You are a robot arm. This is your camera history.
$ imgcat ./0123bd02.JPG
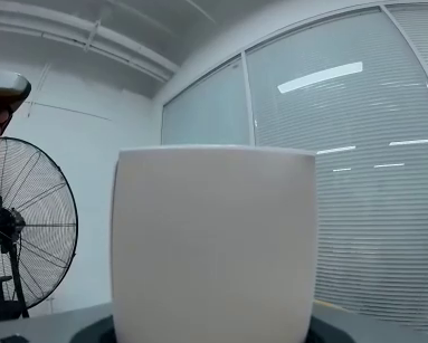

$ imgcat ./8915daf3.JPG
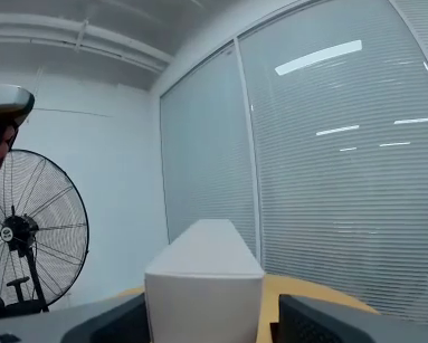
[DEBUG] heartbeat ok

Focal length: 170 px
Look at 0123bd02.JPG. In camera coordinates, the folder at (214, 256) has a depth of 0.063 m.
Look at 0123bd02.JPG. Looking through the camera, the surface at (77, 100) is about 1.535 m away.
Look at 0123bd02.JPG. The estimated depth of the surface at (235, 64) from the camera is 1.406 m.
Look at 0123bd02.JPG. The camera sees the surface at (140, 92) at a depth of 2.160 m.
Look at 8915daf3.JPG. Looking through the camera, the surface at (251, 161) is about 1.109 m away.
